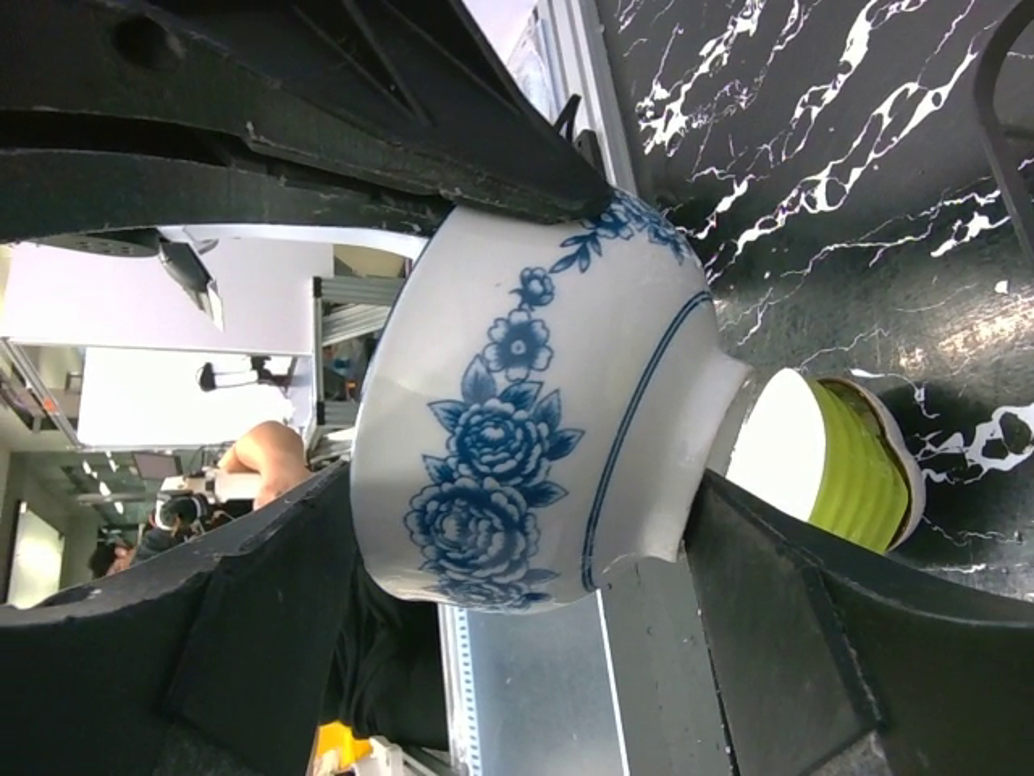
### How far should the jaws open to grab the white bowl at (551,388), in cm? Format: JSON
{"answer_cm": 6.5}

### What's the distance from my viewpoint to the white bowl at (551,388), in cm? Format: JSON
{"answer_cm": 11.1}

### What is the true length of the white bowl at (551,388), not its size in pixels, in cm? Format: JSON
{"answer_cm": 9.1}

